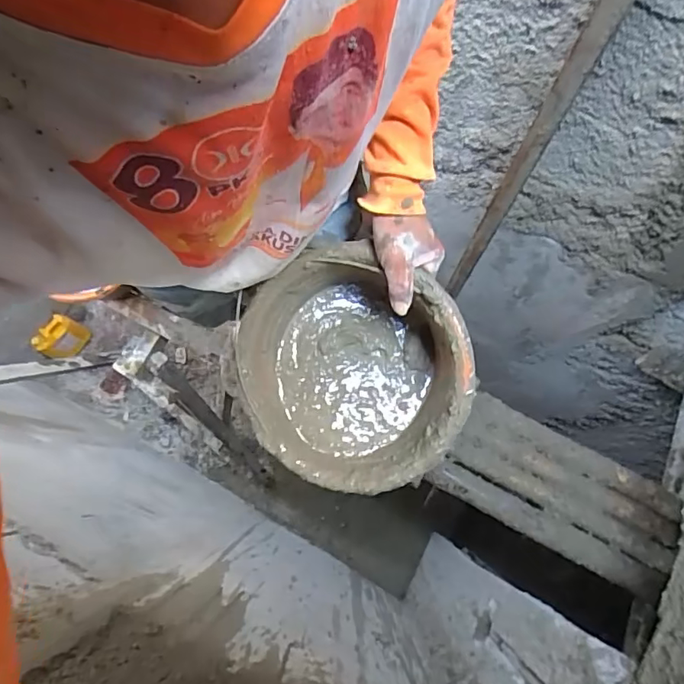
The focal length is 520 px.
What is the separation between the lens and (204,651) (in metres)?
1.044

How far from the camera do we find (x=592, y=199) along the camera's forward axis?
3.538 feet

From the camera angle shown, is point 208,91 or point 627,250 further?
point 627,250

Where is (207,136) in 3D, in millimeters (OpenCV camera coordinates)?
(-64, -97, 248)

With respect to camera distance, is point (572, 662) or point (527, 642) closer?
point (572, 662)

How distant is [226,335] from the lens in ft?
4.444

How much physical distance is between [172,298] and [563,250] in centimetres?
94.8

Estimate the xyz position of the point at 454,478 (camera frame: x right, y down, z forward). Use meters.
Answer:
(0.272, 0.329, 1.268)

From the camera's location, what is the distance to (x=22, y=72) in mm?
183

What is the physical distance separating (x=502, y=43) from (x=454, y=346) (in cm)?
63.2

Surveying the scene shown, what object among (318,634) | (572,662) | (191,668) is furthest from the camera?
(318,634)

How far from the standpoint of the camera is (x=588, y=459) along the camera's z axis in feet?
4.202

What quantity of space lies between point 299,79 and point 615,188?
948 millimetres

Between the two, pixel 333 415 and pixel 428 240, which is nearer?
pixel 428 240

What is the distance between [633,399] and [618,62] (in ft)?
4.436

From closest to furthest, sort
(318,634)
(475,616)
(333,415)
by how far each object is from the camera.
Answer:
(333,415) → (318,634) → (475,616)

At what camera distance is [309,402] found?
62.3 cm

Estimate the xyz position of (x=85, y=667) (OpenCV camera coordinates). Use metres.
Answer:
(-0.393, 0.499, 0.805)

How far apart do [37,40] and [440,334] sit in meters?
0.475

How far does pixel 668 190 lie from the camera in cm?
95.0

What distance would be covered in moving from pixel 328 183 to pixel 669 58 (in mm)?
670

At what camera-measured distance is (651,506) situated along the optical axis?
4.141 feet

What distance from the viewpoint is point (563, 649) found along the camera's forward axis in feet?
3.651
